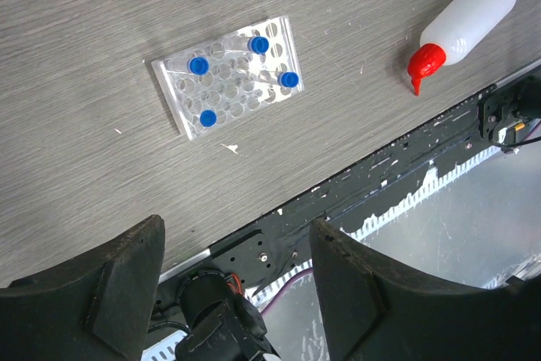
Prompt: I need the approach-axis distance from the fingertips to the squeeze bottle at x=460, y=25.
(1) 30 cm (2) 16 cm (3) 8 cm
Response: (1)

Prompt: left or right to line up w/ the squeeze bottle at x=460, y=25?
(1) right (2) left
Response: (1)

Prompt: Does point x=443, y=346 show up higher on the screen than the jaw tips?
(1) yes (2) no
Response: (2)

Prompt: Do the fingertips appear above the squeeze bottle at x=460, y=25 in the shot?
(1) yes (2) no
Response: (2)

